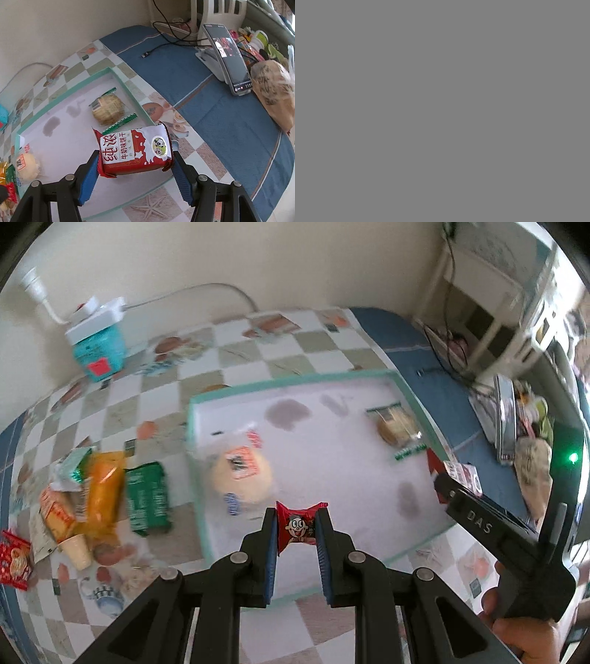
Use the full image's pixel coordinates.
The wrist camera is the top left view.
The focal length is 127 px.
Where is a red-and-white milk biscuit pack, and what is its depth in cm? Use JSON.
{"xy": [136, 153], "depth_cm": 10.3}
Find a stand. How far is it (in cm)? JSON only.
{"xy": [211, 63], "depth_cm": 23.9}
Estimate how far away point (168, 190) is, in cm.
14.7
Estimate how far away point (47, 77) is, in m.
0.34
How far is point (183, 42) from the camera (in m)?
0.30
